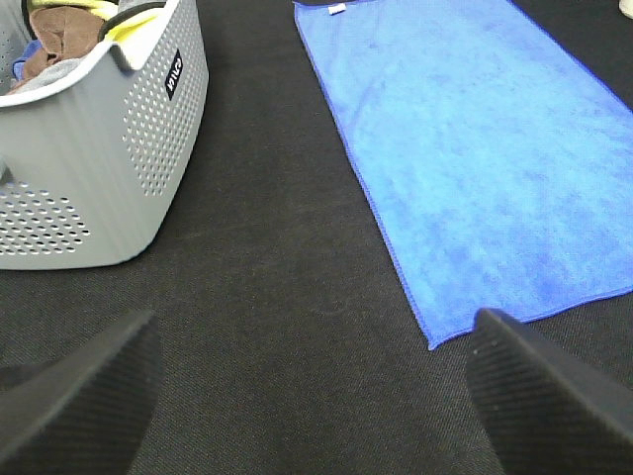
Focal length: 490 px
1. Check which of the point at 415,38 and the point at 577,262 is farther from the camera.
point at 415,38
2. Check which of the point at 595,220 and the point at 36,418 is farther from the camera.
point at 595,220
3. So how far away from us is the point at 66,288 in this picture? (in inches) Just the number.
16.9
4. What is the depth value of the point at 596,259? (in inches) Just the number.
17.1
5. Please give distance of the point at 577,262 from the point at 596,259. (in inches) Just the number.
0.7
6. What distance is the point at 298,238 from the camera at? (in inches) Just the number.
18.0
